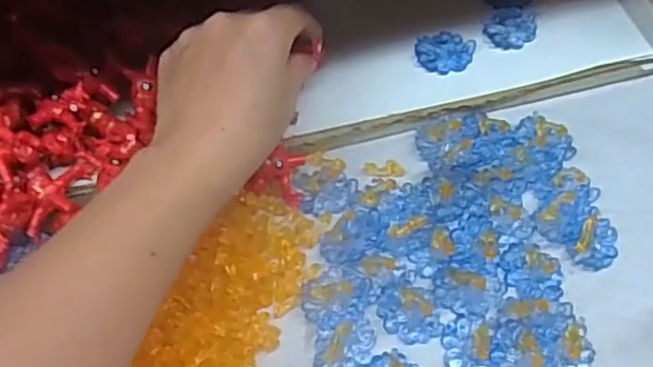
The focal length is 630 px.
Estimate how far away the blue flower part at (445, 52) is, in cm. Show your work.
Opposite edges: (413, 49), (475, 49)
Physical span ~ 3.9 cm
Span in the image = 475 - 413 = 62 px
Depth = focal length * physical span / span in the image = 630 * 3.9 / 62 = 39.6 cm
